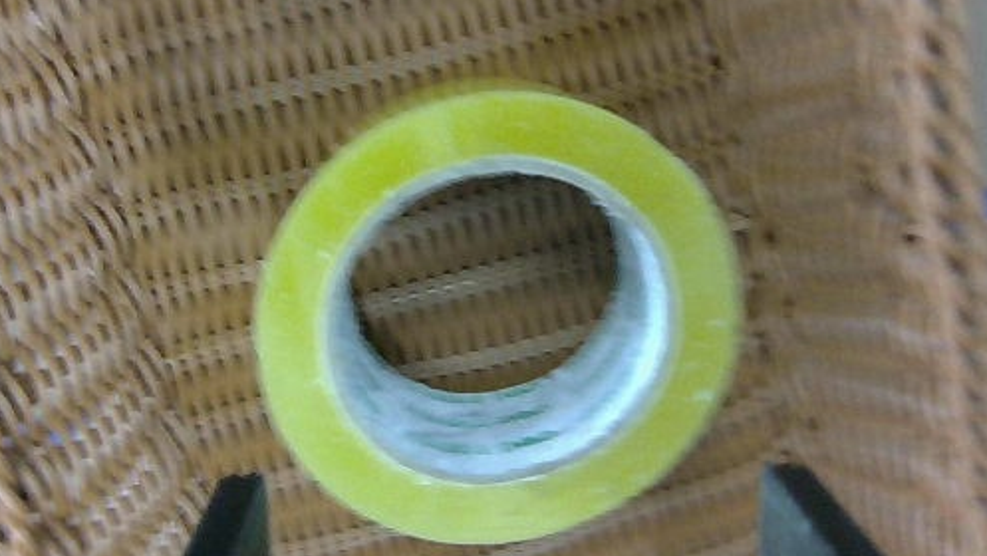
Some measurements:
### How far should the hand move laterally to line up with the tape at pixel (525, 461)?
Measured left/right from the fingertips, the tape sits 0.9 cm to the right.

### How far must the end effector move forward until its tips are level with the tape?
The along-axis distance from the fingertips to the tape works out to 5.6 cm.

